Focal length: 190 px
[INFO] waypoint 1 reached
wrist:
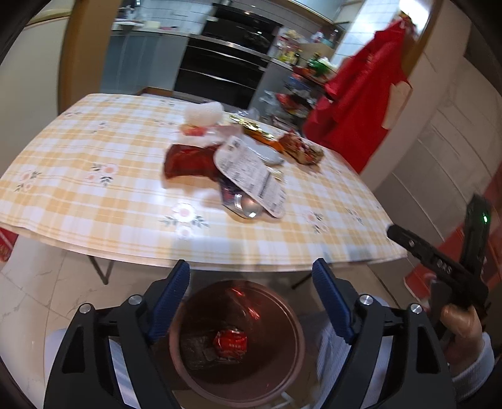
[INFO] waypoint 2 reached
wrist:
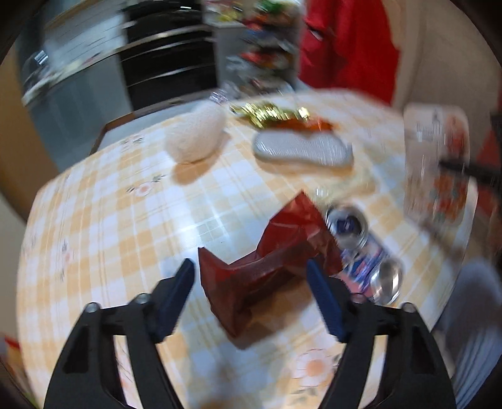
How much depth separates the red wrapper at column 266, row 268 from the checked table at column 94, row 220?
About 9 centimeters.
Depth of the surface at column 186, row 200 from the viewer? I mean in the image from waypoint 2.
Maybe 24 centimeters.
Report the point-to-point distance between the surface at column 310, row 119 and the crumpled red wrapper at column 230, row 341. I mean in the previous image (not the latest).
Looks like 121 centimeters.
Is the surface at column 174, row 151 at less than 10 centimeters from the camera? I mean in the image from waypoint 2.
no
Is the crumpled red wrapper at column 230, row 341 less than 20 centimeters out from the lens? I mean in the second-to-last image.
no
